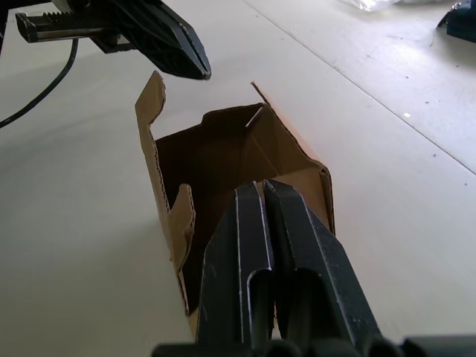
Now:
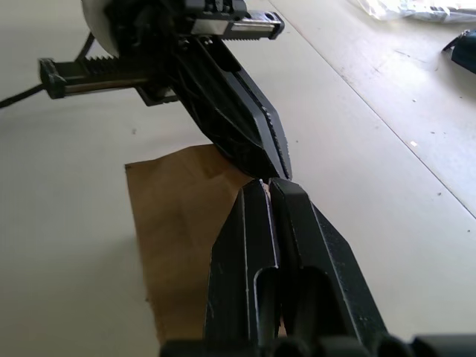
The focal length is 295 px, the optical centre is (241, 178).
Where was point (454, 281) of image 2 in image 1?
[447, 229]
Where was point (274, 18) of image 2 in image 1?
moved
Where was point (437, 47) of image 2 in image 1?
[432, 25]
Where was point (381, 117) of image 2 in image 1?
[373, 96]
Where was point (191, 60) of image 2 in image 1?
moved
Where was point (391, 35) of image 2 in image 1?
[383, 23]
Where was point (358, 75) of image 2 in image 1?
[350, 64]
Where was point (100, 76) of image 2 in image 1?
moved
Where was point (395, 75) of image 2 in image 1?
[387, 58]
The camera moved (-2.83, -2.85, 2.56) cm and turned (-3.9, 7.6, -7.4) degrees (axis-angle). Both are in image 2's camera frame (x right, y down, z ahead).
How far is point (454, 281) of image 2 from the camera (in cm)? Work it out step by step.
In image 1: (447, 229)
Lens distortion: small
Corrected for the turn = (447, 229) rotated by (3.9, -7.6, 7.4) degrees = (386, 227)
Shift in x = 386 - 454 = -68 px
Pixels from centre = 386 - 241 = 145 px
Depth = (focal length * move right - pixels from centre * move ahead) / shift = (295 * (-2.83) - 145 * 2.56) / (-68) = (-834.85 - 371.2) / (-68) = -1206.05 / (-68) = 17.7 cm
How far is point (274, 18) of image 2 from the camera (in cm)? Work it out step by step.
In image 1: it moved, so can't triangulate
Estimated depth ~ 15.7 cm
